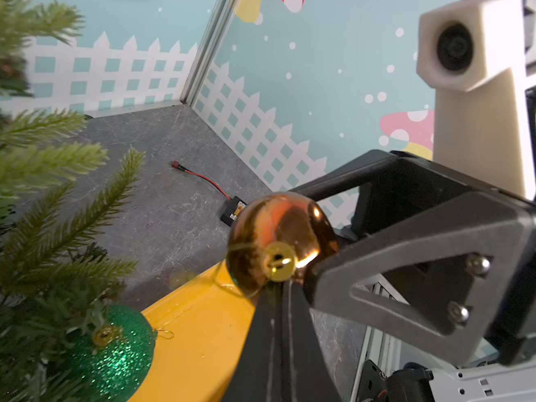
| forward TCP travel left to the glittery green ball located at column 113, row 366 | 2.9 centimetres. |
| the glittery green ball located at column 113, row 366 left-right offset from the jaws | Left 9.3 centimetres. |
| pre-approach gripper alignment for the orange-gold ball located at column 281, row 235 | Right 0.1 centimetres / up 2.2 centimetres. |
